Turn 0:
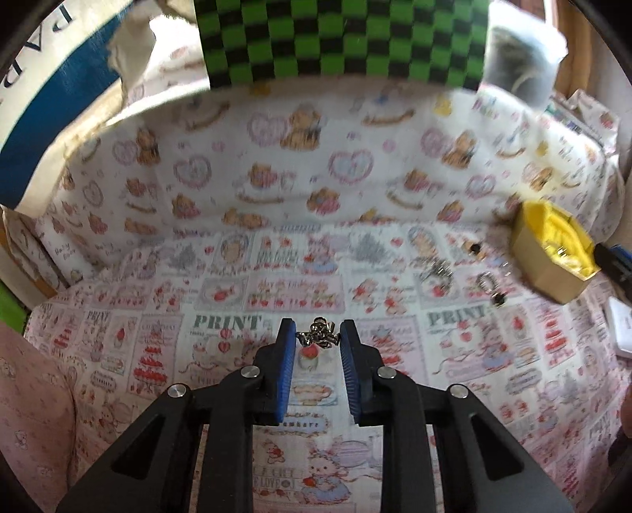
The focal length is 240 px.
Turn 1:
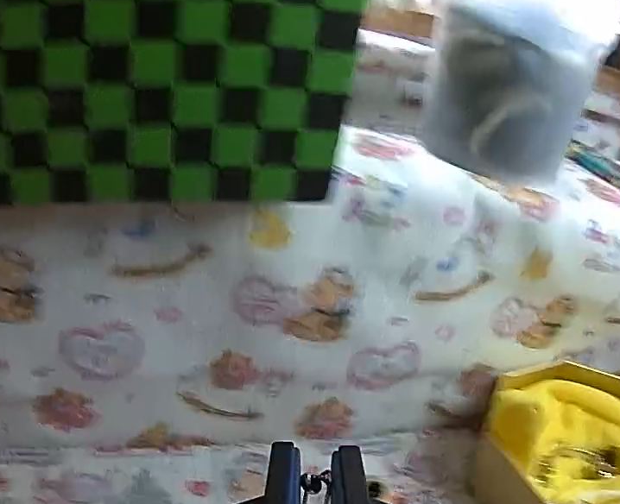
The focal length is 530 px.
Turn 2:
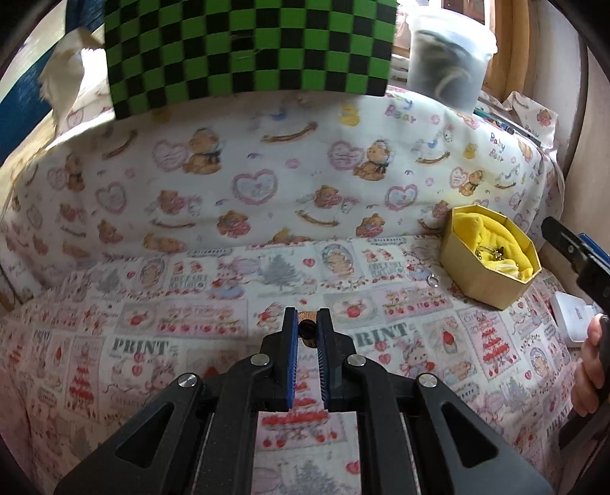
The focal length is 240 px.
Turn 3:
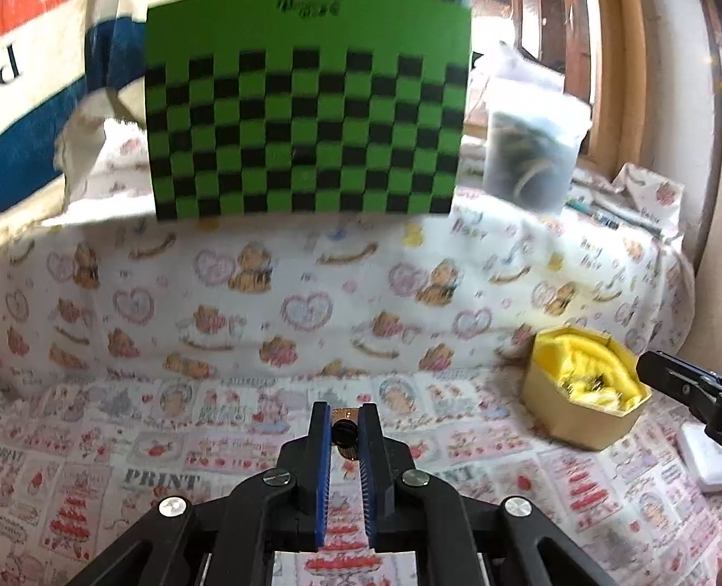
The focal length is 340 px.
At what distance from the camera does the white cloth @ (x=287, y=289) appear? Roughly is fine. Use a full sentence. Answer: The white cloth @ (x=287, y=289) is at a depth of 0.23 m.
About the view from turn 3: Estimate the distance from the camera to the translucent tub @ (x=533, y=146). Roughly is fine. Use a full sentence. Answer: The translucent tub @ (x=533, y=146) has a depth from the camera of 0.22 m.
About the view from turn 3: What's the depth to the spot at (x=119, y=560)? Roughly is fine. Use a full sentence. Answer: Looking through the camera, the spot at (x=119, y=560) is about 0.04 m away.
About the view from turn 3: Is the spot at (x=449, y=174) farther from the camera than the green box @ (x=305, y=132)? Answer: yes
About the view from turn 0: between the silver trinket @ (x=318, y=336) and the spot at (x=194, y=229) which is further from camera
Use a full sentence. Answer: Between the silver trinket @ (x=318, y=336) and the spot at (x=194, y=229), the object deeper in the scene is the spot at (x=194, y=229).
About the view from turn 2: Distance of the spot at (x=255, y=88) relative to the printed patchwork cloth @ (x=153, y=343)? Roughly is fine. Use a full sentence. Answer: Taking depth into account, the printed patchwork cloth @ (x=153, y=343) and the spot at (x=255, y=88) are 0.18 m apart.
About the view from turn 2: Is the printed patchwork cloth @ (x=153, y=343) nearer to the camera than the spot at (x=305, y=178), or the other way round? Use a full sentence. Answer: Checking the spot at (x=305, y=178) against the printed patchwork cloth @ (x=153, y=343), the one with less depth is the printed patchwork cloth @ (x=153, y=343).
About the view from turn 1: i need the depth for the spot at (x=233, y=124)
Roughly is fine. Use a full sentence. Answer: The depth of the spot at (x=233, y=124) is 0.16 m.
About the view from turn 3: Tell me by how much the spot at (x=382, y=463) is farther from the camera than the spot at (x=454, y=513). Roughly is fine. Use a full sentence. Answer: From the viewpoint, the spot at (x=382, y=463) is farther than the spot at (x=454, y=513) by approximately 0.02 m.
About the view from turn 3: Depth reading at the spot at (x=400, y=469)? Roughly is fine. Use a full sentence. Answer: The image puts the spot at (x=400, y=469) at a depth of 0.08 m.
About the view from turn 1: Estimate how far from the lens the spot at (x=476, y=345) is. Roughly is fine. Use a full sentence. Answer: The distance between the lens and the spot at (x=476, y=345) is 0.26 m.
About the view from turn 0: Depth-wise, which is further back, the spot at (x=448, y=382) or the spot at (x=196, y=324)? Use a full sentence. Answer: Of the two, the spot at (x=448, y=382) and the spot at (x=196, y=324), the farther is the spot at (x=196, y=324).
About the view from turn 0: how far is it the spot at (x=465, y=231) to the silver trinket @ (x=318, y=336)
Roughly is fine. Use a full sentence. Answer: distance from the spot at (x=465, y=231) to the silver trinket @ (x=318, y=336) is roughly 0.19 m
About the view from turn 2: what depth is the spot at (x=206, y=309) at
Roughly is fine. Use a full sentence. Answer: The spot at (x=206, y=309) has a depth from the camera of 0.16 m.
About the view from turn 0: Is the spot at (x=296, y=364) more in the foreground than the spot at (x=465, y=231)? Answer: yes
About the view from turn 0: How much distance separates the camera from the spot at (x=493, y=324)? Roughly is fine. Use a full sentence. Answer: The distance between the lens and the spot at (x=493, y=324) is 0.15 m.
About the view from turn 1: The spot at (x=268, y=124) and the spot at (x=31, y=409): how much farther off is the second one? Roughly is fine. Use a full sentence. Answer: The spot at (x=31, y=409) is farther from the camera than the spot at (x=268, y=124) by 0.06 m.
